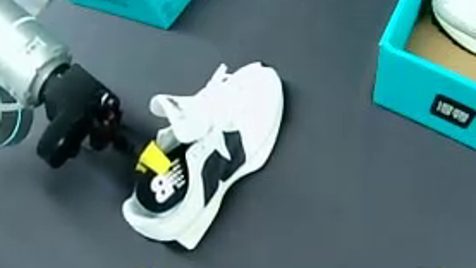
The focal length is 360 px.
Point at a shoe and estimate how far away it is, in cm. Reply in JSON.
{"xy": [205, 141], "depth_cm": 43.8}
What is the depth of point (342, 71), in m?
0.544
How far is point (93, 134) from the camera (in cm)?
39.9
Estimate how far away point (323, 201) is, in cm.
48.3
